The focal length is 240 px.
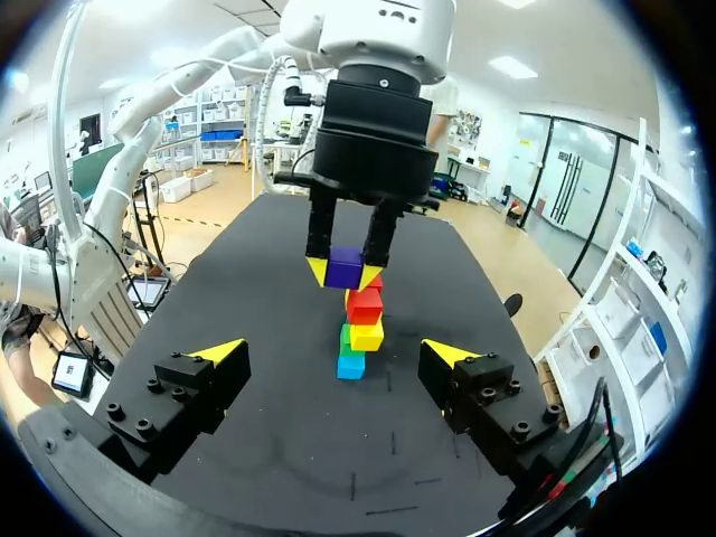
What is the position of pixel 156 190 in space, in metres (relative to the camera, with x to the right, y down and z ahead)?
(-2.519, -0.943, 2.349)

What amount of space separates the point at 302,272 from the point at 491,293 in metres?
0.43

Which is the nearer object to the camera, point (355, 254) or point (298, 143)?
point (355, 254)

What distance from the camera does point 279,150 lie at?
8.613ft

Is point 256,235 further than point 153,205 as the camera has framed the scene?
No

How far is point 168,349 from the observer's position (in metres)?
0.25

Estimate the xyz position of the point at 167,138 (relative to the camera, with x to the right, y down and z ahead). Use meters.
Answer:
(-2.455, -1.713, 2.288)

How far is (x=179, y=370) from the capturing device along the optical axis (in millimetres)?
61

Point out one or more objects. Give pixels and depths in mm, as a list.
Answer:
- red cube (364,303): 235 mm
- purple cube (345,270): 218 mm

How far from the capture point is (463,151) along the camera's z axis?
3.98 m

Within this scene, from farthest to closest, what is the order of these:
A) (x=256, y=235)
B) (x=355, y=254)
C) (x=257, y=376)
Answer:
1. (x=256, y=235)
2. (x=257, y=376)
3. (x=355, y=254)

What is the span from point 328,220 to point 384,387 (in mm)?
223

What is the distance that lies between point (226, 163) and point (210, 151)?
0.45 m

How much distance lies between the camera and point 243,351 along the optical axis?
0.337ft

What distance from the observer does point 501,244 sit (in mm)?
2652

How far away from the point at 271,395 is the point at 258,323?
0.12 metres

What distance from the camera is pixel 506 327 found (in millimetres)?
385

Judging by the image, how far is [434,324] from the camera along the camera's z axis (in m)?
0.38
